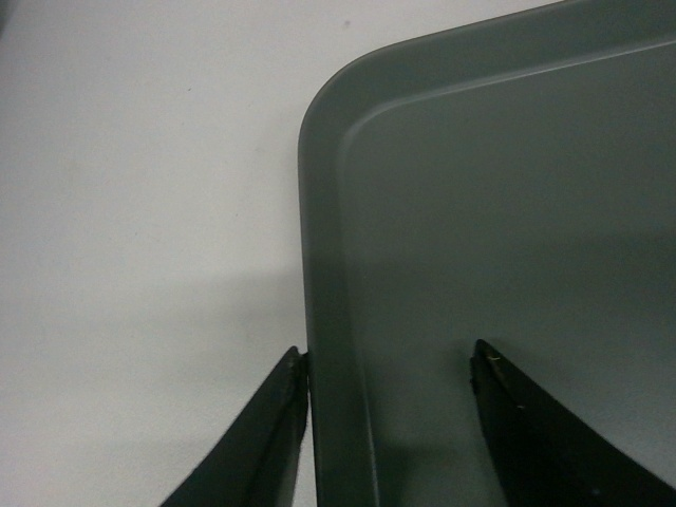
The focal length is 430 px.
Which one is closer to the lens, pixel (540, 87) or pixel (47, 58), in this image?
pixel (540, 87)
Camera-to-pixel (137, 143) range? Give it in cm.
17.8 centimeters
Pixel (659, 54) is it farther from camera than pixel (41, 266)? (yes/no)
no
